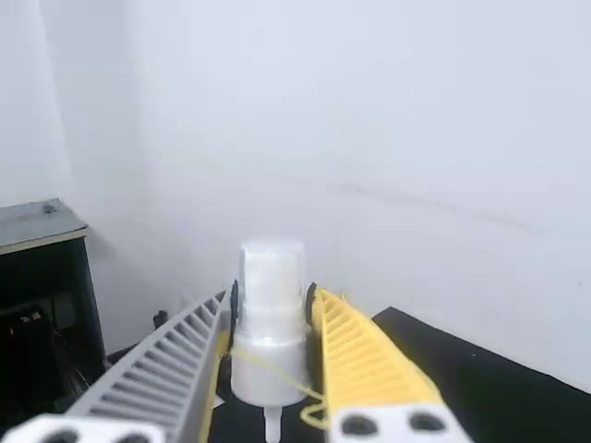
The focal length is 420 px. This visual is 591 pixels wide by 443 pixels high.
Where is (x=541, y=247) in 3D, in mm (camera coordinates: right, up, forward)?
(253, -31, 418)

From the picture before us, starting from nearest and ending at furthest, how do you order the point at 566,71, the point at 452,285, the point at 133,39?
the point at 566,71
the point at 452,285
the point at 133,39

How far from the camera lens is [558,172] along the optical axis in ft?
1.275

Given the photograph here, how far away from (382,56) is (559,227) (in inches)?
10.02

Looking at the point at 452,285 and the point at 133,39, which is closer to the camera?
the point at 452,285

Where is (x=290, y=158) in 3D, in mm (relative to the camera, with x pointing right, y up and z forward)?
(8, 88, 630)

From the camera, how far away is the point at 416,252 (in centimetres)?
52.4

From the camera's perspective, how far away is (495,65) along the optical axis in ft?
1.314

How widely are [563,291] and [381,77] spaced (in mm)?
293

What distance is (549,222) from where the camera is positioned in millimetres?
406

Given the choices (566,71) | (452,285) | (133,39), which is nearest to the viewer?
(566,71)

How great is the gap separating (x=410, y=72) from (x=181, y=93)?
0.463 m

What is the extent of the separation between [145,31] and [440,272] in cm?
68.2

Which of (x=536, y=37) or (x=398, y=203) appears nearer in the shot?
(x=536, y=37)

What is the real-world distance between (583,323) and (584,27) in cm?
27.2

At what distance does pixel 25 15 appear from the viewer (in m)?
1.020

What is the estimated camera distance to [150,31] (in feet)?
2.592

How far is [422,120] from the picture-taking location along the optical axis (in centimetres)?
46.7

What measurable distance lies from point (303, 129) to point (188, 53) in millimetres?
281

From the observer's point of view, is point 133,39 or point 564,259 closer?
point 564,259

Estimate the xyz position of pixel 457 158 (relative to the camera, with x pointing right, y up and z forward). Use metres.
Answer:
(0.184, 0.063, 0.451)

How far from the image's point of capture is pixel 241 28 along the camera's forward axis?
0.621 metres

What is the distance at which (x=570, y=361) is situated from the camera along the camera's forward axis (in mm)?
429
